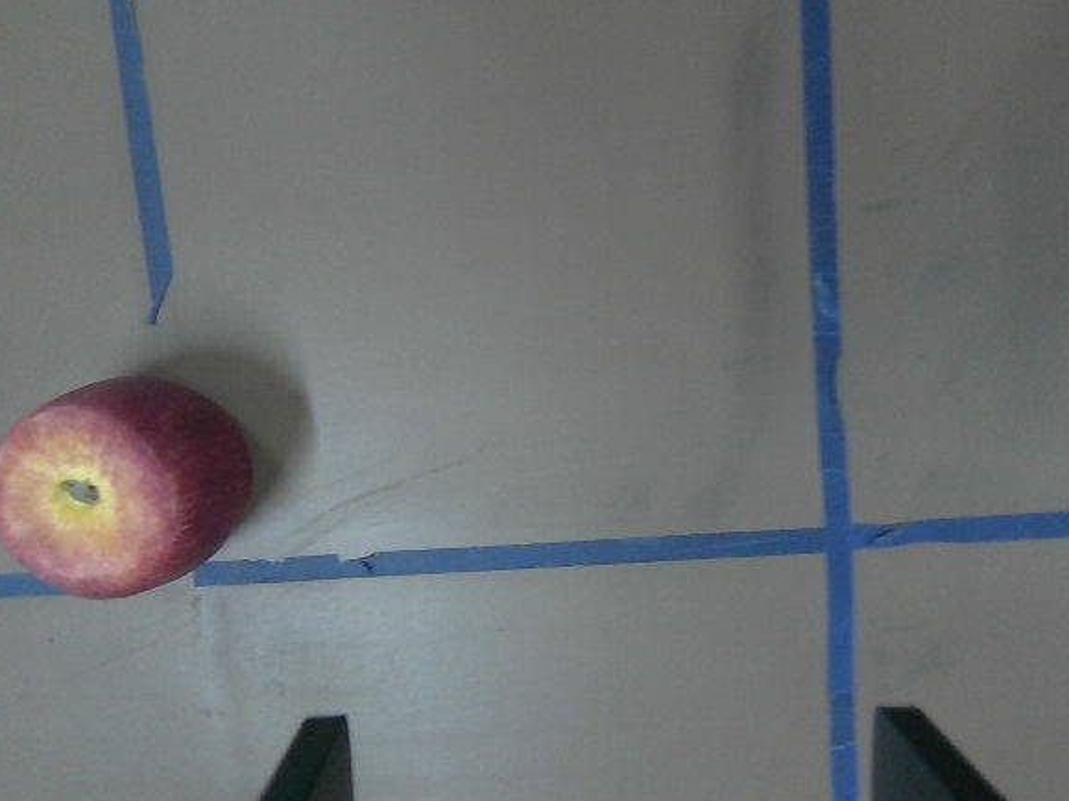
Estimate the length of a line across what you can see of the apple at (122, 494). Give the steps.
Actual span ≈ 6.9 cm
Endpoints: (86, 386), (153, 585)
Span in the image = sqrt((153 - 86)^2 + (585 - 386)^2) = 210 px
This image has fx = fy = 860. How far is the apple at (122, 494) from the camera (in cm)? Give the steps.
Depth = focal length * actual span / span in the image = 860 * 6.9 / 210 = 28.3 cm
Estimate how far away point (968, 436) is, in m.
0.309
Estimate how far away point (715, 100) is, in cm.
29.5
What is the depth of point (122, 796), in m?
0.361
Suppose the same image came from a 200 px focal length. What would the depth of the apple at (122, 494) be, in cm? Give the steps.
Depth = focal length * actual span / span in the image = 200 * 6.9 / 210 = 6.6 cm
